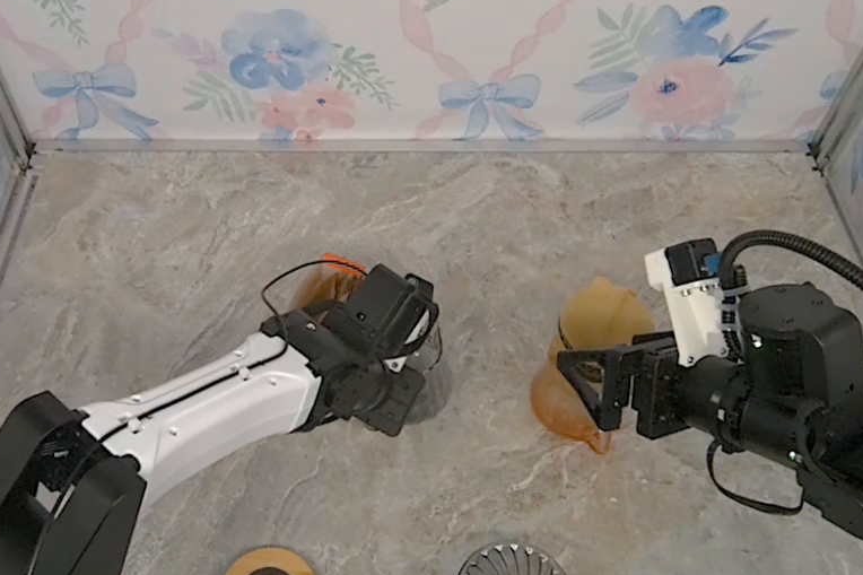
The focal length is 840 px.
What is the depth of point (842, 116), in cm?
122.2
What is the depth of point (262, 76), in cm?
119.5
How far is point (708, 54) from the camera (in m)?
1.18
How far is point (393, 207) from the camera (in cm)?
117.6
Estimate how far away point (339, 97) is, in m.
1.23
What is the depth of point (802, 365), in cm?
52.9
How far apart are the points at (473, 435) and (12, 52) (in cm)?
79.8
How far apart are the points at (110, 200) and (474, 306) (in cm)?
53.0
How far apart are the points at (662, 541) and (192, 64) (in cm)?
84.0
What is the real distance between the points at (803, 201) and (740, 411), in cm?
71.9
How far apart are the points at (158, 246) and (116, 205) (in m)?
0.10
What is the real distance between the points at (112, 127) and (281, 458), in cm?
59.5
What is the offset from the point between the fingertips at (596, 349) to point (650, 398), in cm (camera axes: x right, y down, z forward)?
1.1, 2.1, -10.8
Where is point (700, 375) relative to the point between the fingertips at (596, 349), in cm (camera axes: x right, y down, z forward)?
4.8, 0.4, -10.9
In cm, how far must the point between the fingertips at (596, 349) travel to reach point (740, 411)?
15.8
